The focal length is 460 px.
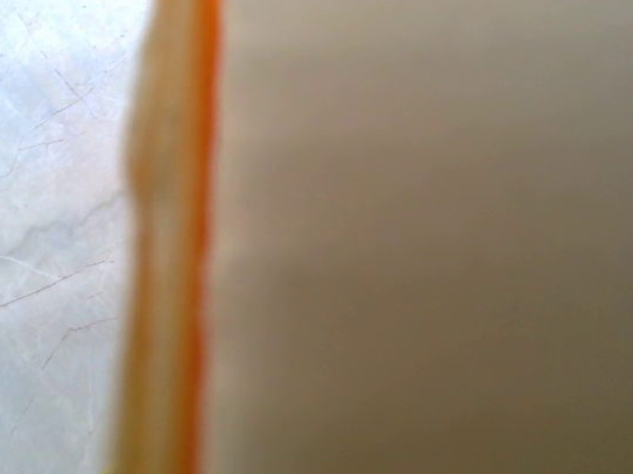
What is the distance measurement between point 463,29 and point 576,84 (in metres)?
0.04

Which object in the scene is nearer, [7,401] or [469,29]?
[7,401]

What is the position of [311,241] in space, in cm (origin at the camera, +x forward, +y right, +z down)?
(12.0, -0.1, 0.1)

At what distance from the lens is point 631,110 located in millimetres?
136

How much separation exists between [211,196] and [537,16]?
0.386 ft

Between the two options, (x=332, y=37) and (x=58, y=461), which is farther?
(x=332, y=37)

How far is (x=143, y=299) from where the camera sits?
0.376ft

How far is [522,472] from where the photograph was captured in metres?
0.10

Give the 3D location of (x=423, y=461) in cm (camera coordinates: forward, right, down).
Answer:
(6.4, 1.5, 3.2)

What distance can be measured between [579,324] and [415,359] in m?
0.04

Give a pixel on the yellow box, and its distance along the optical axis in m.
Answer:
(441, 248), 0.120 m

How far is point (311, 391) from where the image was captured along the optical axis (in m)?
0.11

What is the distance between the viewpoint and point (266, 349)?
0.360 feet

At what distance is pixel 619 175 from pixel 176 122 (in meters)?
0.13

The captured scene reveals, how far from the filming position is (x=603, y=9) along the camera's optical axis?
0.493 feet

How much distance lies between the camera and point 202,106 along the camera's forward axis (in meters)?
0.14

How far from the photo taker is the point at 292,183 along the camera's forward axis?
0.13 metres
